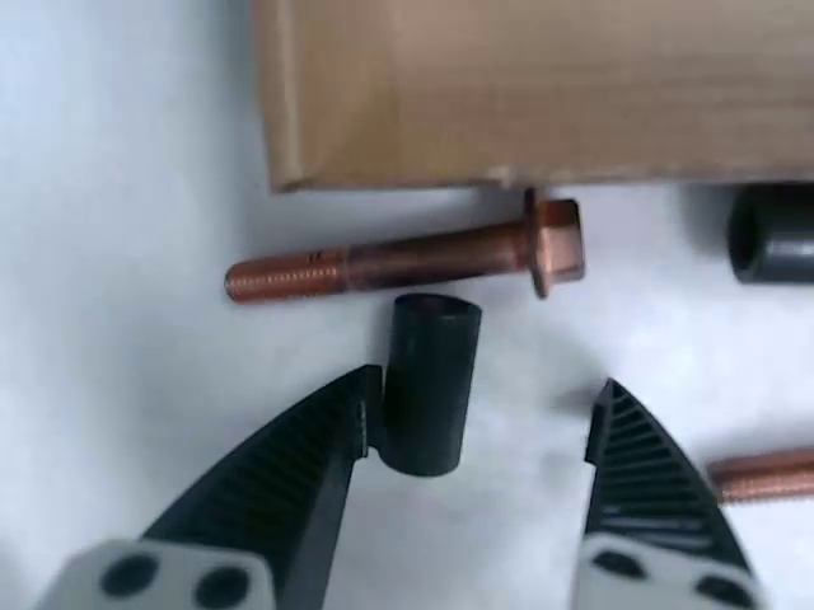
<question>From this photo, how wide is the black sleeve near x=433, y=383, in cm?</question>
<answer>roughly 1.9 cm</answer>
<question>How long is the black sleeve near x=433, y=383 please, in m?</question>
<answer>roughly 0.040 m</answer>
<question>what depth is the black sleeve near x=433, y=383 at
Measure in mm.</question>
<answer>roughly 120 mm</answer>
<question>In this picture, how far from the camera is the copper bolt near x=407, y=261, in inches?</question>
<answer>roughly 4.5 in</answer>
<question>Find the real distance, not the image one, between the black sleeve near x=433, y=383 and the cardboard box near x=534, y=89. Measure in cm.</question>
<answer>roughly 6.2 cm</answer>
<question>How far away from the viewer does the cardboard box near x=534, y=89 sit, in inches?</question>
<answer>roughly 4.3 in</answer>
